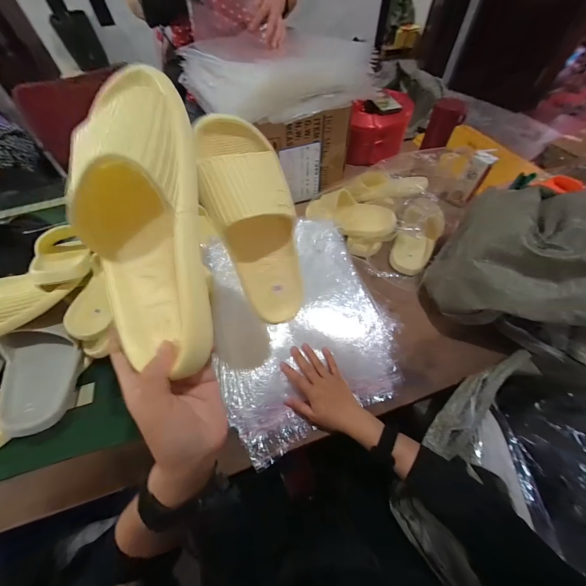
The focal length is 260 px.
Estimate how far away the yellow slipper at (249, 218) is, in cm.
30.7
